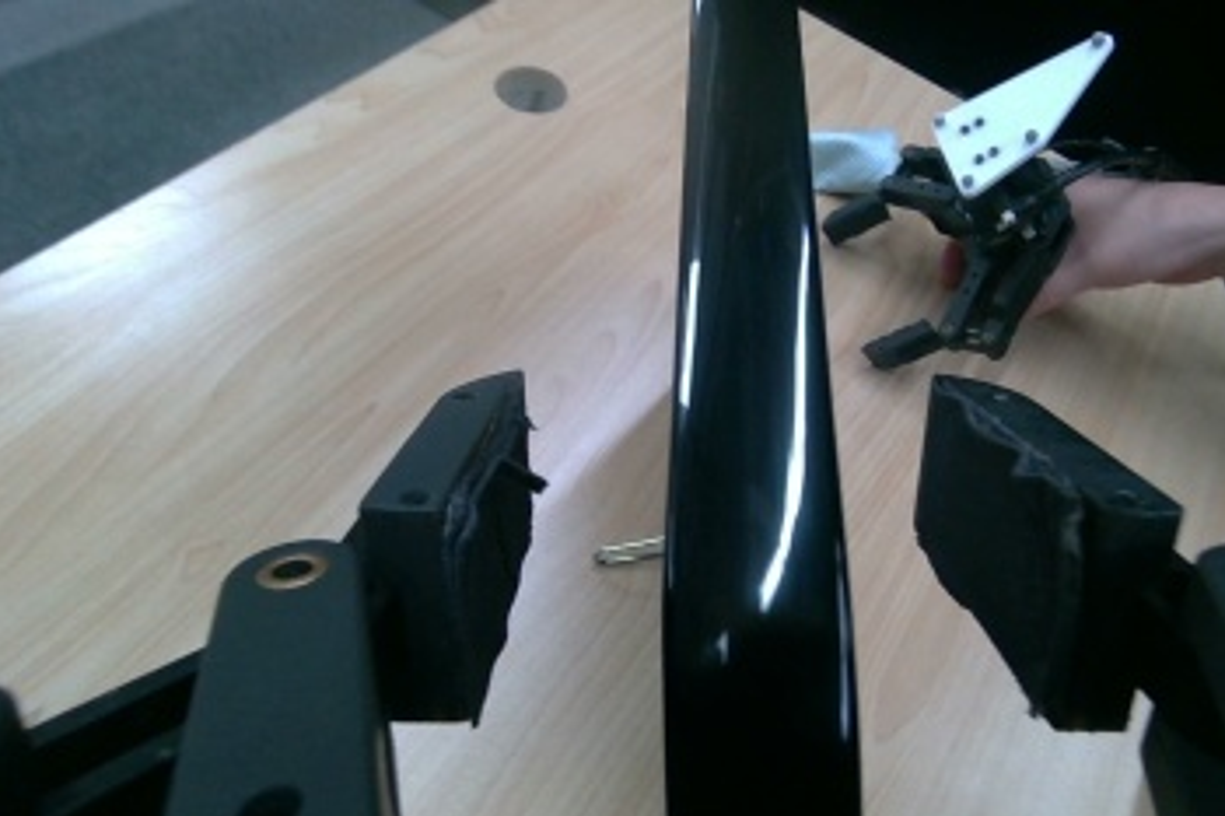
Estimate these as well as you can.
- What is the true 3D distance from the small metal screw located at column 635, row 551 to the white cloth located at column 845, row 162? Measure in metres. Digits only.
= 0.300
